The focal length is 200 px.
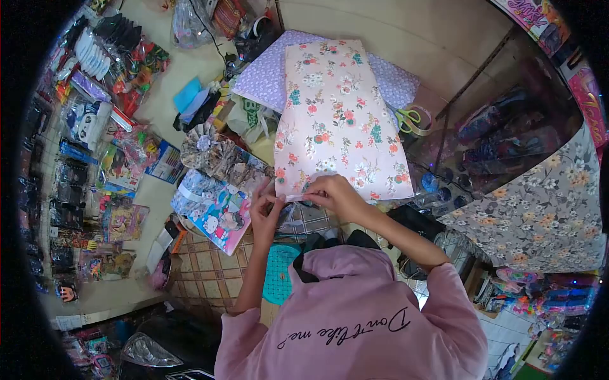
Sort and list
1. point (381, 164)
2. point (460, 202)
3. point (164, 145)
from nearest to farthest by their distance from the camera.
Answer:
point (381, 164) < point (460, 202) < point (164, 145)

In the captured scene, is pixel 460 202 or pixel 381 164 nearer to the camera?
pixel 381 164

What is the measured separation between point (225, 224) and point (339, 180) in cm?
73.0

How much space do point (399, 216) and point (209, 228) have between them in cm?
126.6

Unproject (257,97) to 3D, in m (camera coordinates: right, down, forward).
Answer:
(-0.174, -0.265, 0.506)

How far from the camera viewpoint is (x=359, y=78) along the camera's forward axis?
1.279ft

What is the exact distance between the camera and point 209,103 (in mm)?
967

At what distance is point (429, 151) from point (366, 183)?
15.01 inches

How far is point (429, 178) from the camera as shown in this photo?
2.081ft

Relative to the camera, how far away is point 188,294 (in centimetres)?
129.0

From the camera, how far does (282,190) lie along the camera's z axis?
1.343 ft

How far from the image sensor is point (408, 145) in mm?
721

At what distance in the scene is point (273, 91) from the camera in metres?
0.494

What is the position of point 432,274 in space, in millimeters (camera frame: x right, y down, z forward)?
(232, 176, 317)

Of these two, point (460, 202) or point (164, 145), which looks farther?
point (164, 145)

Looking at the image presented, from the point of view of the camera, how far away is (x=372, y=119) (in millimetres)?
394

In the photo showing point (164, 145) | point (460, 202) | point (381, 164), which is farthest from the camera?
point (164, 145)

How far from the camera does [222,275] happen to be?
4.425 feet

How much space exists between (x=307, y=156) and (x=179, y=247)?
5.346 ft

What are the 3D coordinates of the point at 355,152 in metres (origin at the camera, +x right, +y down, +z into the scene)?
(0.081, -0.077, 0.407)

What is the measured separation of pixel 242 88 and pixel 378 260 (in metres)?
0.635

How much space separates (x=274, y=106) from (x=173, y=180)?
1.300 metres
